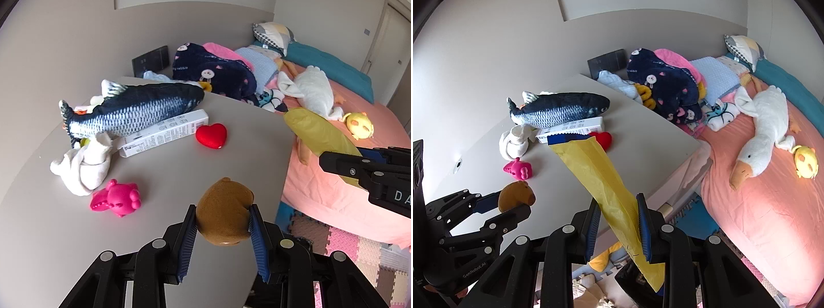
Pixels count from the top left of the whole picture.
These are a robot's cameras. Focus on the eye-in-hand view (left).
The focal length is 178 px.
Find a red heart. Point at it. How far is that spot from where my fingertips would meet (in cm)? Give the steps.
Where the fingertips would meet: pixel (224, 216), depth ≈ 13.1 cm
Red heart: pixel (211, 135), depth ≈ 25.5 cm
Forward = object depth - fingertip depth = 25.5 - 13.1 = 12.4 cm
Right of the fingertips ≈ -1.9 cm
Down from the fingertips ≈ -8.7 cm
Total distance = √(forward² + right² + down²) = √(12.4² + (-1.9)² + (-8.7)²) = 15.3 cm
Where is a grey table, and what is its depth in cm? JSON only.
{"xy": [247, 126], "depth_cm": 30.7}
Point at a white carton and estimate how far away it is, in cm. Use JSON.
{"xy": [169, 132], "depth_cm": 25.0}
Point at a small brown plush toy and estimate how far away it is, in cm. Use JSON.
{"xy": [225, 210], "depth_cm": 10.5}
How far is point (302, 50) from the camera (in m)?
1.34
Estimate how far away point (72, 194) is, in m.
0.19
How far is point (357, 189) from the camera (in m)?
0.69
